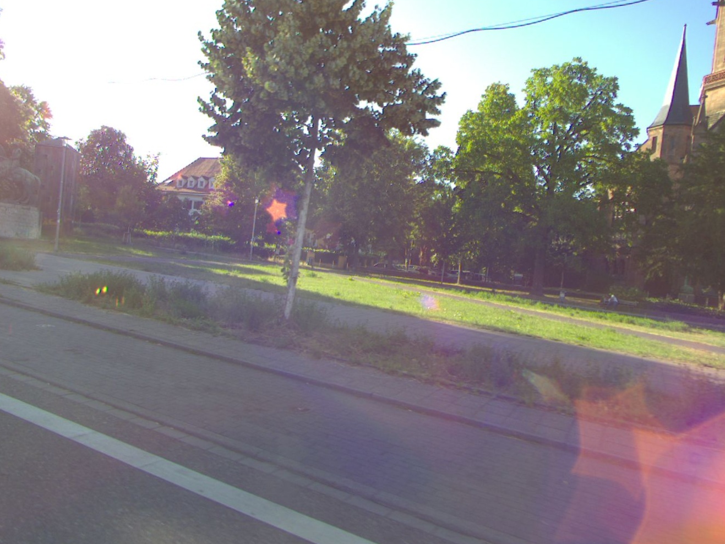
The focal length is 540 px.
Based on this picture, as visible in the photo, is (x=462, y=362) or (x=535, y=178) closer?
(x=462, y=362)

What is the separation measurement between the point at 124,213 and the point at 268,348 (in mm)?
47623

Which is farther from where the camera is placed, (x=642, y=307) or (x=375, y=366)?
(x=642, y=307)

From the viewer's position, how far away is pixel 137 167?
6488 cm

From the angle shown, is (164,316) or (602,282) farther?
(602,282)

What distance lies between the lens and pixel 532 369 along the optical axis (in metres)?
8.23

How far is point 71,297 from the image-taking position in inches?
397

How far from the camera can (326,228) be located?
43947mm

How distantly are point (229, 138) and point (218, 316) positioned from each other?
312 cm

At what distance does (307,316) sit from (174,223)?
51.6 metres

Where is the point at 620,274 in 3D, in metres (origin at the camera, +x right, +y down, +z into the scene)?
(31.80, 0.29, 69.58)

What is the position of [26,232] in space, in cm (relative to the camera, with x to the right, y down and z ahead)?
(-1813, -204, 2813)

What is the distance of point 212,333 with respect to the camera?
8412 millimetres

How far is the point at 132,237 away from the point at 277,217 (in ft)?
74.0

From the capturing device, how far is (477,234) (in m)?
39.5

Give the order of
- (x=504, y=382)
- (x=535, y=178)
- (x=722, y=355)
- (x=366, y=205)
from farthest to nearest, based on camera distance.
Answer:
(x=366, y=205) → (x=535, y=178) → (x=722, y=355) → (x=504, y=382)

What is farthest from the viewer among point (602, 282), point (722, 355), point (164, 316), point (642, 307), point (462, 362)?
point (602, 282)

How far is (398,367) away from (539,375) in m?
2.01

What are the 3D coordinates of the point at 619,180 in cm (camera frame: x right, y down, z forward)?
(1801, -618, 3949)

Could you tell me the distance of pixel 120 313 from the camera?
9261 millimetres

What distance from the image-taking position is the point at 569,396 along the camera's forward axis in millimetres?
7163

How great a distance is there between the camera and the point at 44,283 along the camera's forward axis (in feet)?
38.3

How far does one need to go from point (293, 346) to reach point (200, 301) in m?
4.28
